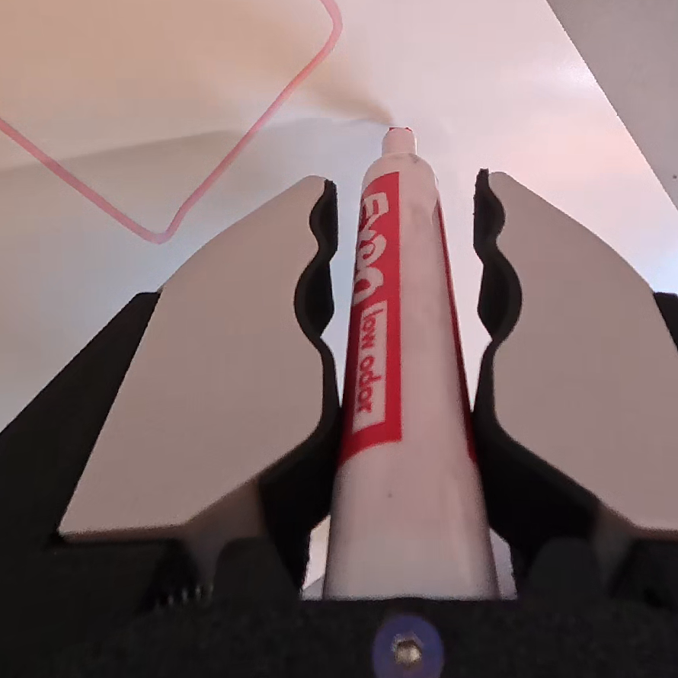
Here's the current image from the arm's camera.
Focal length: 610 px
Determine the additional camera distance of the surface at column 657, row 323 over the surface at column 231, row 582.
20 millimeters

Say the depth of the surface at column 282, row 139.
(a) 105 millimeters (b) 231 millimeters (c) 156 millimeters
c

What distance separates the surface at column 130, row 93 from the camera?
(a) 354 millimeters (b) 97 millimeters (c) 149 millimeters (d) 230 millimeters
c

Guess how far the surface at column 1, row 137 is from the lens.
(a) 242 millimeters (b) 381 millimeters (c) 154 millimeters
c

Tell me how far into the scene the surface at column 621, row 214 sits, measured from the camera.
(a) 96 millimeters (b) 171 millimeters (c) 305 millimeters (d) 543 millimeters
b

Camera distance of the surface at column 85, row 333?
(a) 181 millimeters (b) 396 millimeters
a

